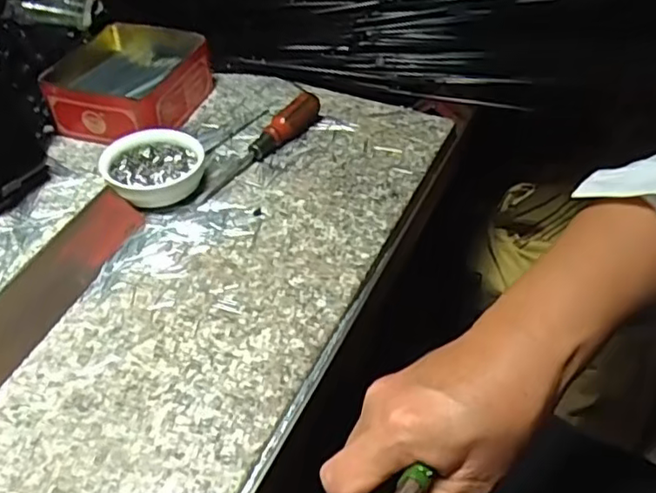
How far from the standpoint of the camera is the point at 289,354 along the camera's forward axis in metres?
0.354

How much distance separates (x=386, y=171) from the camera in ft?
1.597

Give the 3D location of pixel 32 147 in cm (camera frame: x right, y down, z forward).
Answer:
(-21.5, -7.2, 45.0)

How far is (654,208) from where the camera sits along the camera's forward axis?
32.9 cm

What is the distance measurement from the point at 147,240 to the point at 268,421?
168 mm

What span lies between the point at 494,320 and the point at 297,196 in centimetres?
19.6

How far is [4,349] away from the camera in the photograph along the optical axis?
34.8cm

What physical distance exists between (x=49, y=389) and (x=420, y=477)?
0.206 metres

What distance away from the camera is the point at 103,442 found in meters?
0.313

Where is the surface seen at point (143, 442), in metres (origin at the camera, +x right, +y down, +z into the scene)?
(-0.093, 0.099, 0.313)

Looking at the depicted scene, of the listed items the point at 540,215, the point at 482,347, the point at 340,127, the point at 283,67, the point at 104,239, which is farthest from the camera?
the point at 540,215

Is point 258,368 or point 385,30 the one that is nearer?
point 258,368

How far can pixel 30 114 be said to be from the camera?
475 millimetres

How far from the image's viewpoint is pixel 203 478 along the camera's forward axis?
299 mm

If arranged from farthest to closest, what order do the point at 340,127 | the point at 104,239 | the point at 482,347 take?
the point at 340,127, the point at 104,239, the point at 482,347

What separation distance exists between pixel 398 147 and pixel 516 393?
28.0 centimetres

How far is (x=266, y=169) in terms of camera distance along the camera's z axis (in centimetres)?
48.9

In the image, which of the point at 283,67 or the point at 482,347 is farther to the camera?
the point at 283,67

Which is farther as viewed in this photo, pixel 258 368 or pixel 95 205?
pixel 95 205

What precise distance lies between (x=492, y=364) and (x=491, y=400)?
0.064 ft

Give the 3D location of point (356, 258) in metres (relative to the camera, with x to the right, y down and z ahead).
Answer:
(0.019, 0.008, 0.412)

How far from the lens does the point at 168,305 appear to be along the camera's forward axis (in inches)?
15.05

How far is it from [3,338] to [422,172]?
1.018 feet
